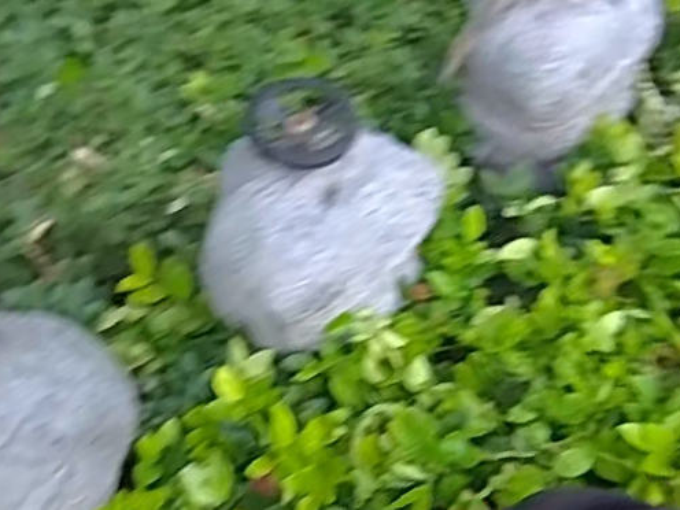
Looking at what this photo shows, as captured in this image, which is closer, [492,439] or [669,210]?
[492,439]

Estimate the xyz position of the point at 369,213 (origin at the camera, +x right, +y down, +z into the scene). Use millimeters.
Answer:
(35, -50, 1006)

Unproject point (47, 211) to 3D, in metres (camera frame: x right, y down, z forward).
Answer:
(-0.420, -0.062, 1.221)

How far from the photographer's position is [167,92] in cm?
134.8

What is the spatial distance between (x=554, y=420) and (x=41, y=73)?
0.978 meters

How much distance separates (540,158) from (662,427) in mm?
477

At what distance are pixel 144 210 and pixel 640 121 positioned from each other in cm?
79.1

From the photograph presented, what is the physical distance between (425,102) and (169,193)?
1.383 ft

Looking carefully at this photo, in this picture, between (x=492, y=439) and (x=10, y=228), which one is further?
(x=10, y=228)

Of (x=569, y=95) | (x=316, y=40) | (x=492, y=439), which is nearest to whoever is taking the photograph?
(x=492, y=439)

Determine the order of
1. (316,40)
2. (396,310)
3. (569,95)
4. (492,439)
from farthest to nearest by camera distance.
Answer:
(316,40)
(569,95)
(396,310)
(492,439)

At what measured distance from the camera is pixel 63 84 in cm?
137.5

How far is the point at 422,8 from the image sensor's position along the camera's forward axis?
1.544 m

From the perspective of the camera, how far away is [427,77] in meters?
1.365

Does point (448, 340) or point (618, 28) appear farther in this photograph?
point (618, 28)

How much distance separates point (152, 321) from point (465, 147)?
0.548 m

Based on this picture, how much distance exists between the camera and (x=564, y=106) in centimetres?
122.6

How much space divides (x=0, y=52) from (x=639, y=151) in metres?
1.046

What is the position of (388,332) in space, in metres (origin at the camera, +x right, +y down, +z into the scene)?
(0.059, 0.094, 1.022)

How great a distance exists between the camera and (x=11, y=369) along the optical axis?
2.655ft

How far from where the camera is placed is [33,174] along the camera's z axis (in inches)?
49.91

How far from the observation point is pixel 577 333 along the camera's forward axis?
1.001 meters

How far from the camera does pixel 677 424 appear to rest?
0.903 meters
